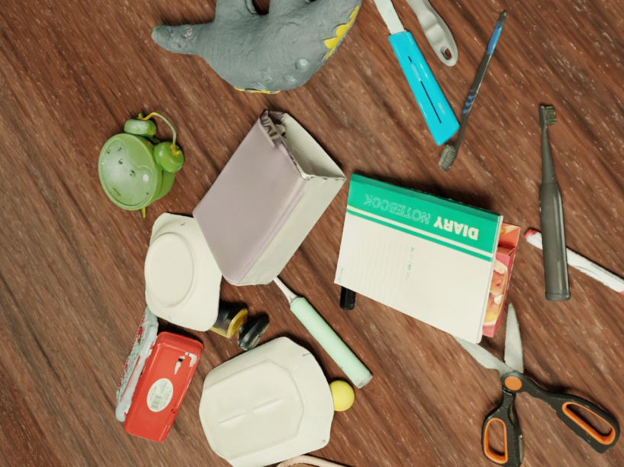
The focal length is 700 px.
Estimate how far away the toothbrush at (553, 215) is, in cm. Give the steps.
Opposite edges: (543, 105), (558, 300)
Actual size across the line of sight ~ 21.4 cm
Size in the image = sqrt((558 - 543)**2 + (300 - 105)**2) = 196 px
Distance = focal length * actual size / size in the image = 700 * 21.4 / 196 = 76.4 cm
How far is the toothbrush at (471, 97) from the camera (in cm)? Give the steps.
Opposite edges: (503, 11), (443, 170)
Actual size across the line of sight ~ 19.2 cm
Size in the image = sqrt((503 - 443)**2 + (170 - 11)**2) = 170 px
Distance = focal length * actual size / size in the image = 700 * 19.2 / 170 = 79.1 cm
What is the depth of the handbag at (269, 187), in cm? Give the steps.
Opposite edges: (317, 141), (222, 275)
Actual size across the line of sight ~ 21.8 cm
Size in the image = sqrt((317 - 222)**2 + (275 - 141)**2) = 164 px
Distance = focal length * actual size / size in the image = 700 * 21.8 / 164 = 93.0 cm
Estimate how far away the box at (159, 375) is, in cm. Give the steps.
Opposite edges: (173, 332), (135, 435)
Actual size across the line of sight ~ 17.9 cm
Size in the image = sqrt((173 - 135)**2 + (435 - 332)**2) = 110 px
Distance = focal length * actual size / size in the image = 700 * 17.9 / 110 = 113.9 cm
